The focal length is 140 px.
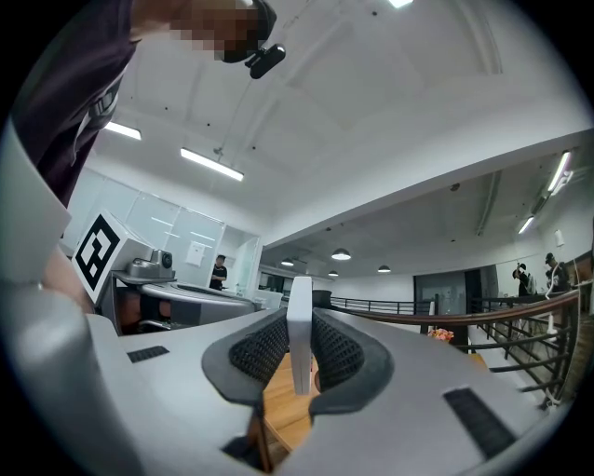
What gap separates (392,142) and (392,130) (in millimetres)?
290

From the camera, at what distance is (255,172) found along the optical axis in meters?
3.602

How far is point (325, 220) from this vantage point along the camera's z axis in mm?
2265

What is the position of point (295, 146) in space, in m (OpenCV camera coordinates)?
(-0.036, -2.040, 2.826)

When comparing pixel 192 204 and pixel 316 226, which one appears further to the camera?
pixel 192 204

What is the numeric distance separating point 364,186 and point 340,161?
1.012 meters

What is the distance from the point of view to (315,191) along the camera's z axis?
2.838 m

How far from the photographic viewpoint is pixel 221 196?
12.092 feet

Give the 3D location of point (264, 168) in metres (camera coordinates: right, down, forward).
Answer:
(-0.852, -1.846, 3.457)

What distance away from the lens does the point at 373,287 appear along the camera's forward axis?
6572 millimetres

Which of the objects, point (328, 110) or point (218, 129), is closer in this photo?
point (328, 110)

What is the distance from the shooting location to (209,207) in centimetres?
342.6

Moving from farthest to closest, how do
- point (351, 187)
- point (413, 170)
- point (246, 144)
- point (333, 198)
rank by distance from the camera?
point (246, 144)
point (333, 198)
point (351, 187)
point (413, 170)

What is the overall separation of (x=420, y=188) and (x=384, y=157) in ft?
2.410

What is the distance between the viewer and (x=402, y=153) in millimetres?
1399

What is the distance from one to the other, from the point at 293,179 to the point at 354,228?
9.062 feet

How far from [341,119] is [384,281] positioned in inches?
276.20

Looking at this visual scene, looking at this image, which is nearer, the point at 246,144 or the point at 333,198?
the point at 333,198

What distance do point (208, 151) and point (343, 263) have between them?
789.2 cm

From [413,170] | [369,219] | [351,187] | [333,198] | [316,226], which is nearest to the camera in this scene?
[413,170]

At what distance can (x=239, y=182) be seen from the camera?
12.680 ft

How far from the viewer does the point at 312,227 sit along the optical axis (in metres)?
2.597

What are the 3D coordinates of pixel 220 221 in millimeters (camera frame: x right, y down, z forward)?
(-2058, -448, 3500)
